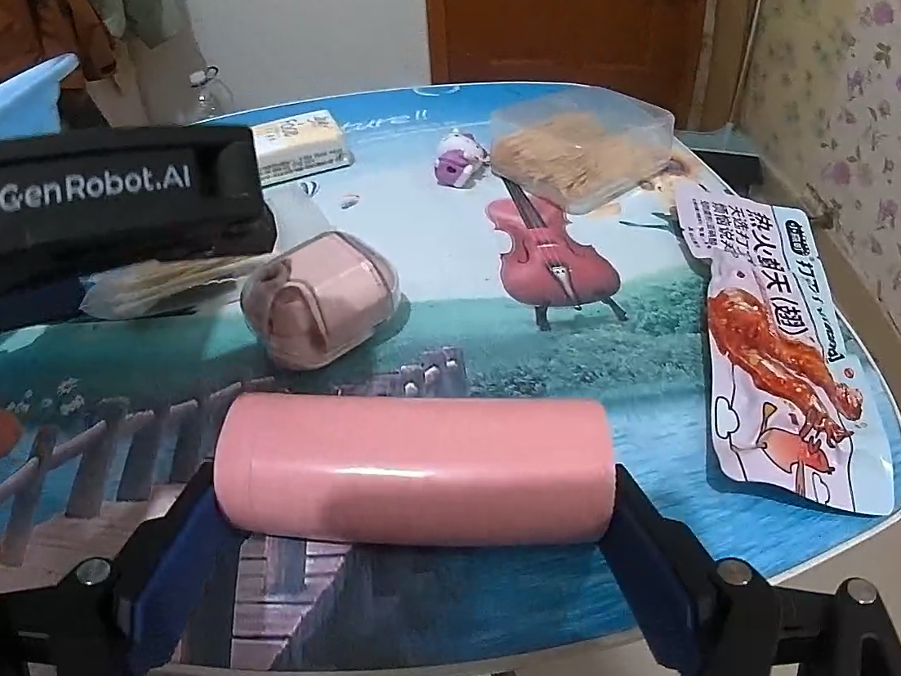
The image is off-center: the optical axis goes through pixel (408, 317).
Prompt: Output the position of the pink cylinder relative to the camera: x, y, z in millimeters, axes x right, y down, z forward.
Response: (-21, 29, 101)

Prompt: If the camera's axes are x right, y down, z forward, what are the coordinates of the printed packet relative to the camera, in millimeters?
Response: (114, 24, 116)

